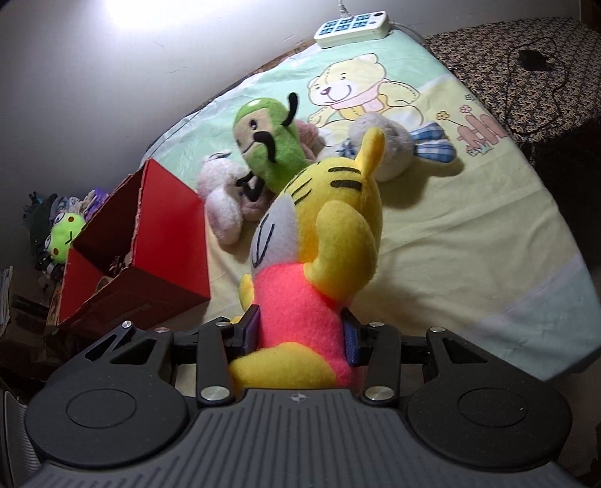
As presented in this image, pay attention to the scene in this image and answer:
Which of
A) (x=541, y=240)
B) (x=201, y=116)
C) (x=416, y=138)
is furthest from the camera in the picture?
(x=201, y=116)

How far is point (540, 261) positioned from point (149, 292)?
445mm

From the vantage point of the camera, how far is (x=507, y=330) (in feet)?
0.628

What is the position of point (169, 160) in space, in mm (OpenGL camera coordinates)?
(-323, 207, -623)

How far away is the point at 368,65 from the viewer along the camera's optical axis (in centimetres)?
42.6

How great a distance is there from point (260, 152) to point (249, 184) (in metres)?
0.052

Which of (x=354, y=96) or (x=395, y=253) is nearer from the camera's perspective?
(x=395, y=253)

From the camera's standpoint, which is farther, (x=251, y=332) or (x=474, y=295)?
(x=474, y=295)

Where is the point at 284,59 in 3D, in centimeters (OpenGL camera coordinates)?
(-3.7, 45.8, -58.9)

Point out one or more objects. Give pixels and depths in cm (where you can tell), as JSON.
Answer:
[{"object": "grey bunny plush", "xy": [394, 149], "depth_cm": 26.3}, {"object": "green plush", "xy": [272, 142], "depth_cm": 26.7}, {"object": "yellow tiger plush", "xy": [322, 258]}, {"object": "green frog toy", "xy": [63, 233], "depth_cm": 54.6}, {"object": "patterned side table", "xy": [544, 75]}, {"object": "bed sheet", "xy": [469, 233], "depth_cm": 24.5}]

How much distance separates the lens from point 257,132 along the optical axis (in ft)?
0.881

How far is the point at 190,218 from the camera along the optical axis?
410 millimetres

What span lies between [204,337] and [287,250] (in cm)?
5.5

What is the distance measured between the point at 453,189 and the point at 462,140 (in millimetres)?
76

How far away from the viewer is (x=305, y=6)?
1.666ft

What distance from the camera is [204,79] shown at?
2.107 feet

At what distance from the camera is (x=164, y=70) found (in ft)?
1.928

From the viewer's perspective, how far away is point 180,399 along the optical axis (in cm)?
5.3
